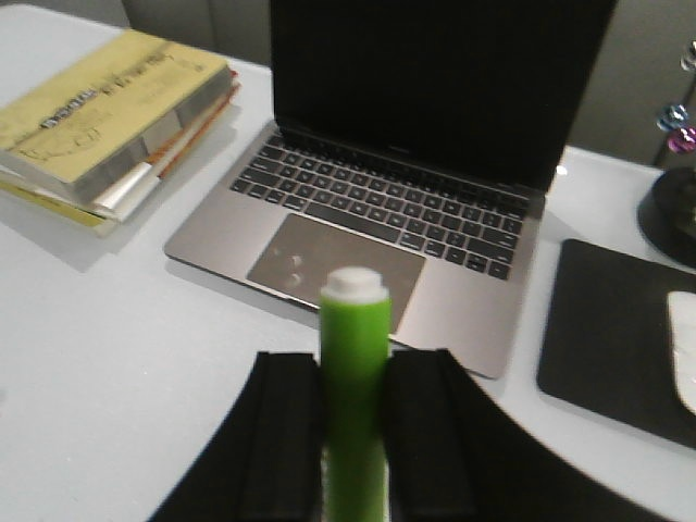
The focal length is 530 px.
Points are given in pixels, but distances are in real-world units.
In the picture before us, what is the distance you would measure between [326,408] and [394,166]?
0.455 m

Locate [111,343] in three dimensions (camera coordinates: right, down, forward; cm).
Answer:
(-18.5, 7.5, 42.8)

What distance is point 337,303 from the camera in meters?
0.106

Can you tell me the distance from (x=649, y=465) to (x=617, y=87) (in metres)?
0.503

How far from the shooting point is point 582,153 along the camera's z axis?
580mm

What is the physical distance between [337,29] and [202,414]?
0.362m

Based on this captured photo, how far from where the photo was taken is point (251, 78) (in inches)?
26.13

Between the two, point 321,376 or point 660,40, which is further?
point 660,40

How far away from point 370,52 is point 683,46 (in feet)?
1.369

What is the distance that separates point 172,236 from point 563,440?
0.359 metres

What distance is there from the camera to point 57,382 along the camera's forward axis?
0.406 m

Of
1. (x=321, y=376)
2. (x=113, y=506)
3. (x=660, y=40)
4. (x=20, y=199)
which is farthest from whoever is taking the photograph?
(x=660, y=40)

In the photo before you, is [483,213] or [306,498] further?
[483,213]

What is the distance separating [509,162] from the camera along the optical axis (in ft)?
1.704

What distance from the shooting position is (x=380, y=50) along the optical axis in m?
0.505

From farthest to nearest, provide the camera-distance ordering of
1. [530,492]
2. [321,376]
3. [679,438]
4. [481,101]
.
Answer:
[481,101]
[679,438]
[321,376]
[530,492]

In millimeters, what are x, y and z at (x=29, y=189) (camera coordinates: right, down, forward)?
(-297, -55, 510)

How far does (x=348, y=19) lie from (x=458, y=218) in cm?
21.1

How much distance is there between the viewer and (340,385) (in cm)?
11.0

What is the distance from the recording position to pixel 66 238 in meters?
0.497

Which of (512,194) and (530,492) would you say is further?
(512,194)

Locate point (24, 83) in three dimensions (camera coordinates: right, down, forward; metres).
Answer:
(-0.387, -0.200, 0.654)

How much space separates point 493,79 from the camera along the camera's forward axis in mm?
480
